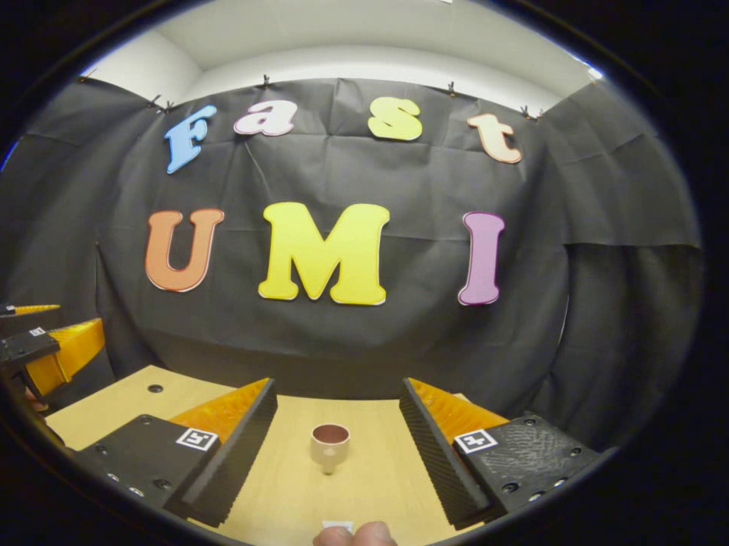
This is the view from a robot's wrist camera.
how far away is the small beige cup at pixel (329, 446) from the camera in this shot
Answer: 35.3cm
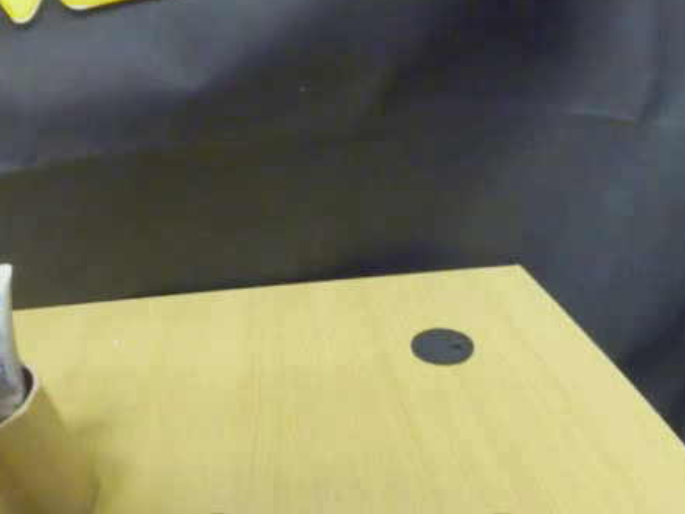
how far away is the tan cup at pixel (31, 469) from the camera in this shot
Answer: 22.6cm
